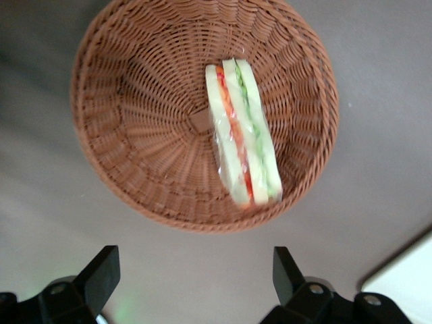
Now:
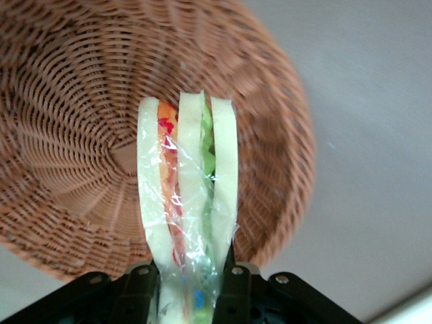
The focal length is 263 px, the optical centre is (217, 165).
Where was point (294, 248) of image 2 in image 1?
[324, 192]
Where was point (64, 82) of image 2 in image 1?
[160, 68]
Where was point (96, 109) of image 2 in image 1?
[181, 85]
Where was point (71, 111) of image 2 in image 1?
[162, 88]
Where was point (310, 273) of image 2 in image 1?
[337, 215]
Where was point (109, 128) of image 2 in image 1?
[189, 99]
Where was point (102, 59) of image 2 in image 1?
[188, 49]
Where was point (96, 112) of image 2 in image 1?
[181, 87]
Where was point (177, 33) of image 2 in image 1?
[240, 28]
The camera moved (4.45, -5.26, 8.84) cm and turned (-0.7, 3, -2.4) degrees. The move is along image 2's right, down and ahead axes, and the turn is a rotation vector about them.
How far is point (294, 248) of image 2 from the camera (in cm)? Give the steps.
In image 1: (324, 192)
Lens distortion: small
Without the rotation = (324, 192) rotated by (0.7, -3, 2.4) degrees = (307, 192)
Shift in y = 192 - 248 = -56 px
Pixels from centre = 192 - 165 = 27 px
Depth = (focal length * move down - pixels from centre * move ahead) / shift = (263 * (-5.26) - 27 * 8.84) / (-56) = (-1383.38 - 238.68) / (-56) = -1622.06 / (-56) = 29.0 cm
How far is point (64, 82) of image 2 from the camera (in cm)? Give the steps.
In image 1: (160, 68)
Lens distortion: small
Without the rotation = (160, 68) rotated by (0.7, -3, 2.4) degrees = (149, 60)
Shift in x = 149 - 64 = 85 px
Pixels from centre = 149 - 217 = -68 px
Depth = (focal length * move right - pixels from centre * move ahead) / shift = (263 * 4.45 - (-68) * 8.84) / 85 = (1170.35 - (-601.12)) / 85 = 1771.47 / 85 = 20.8 cm
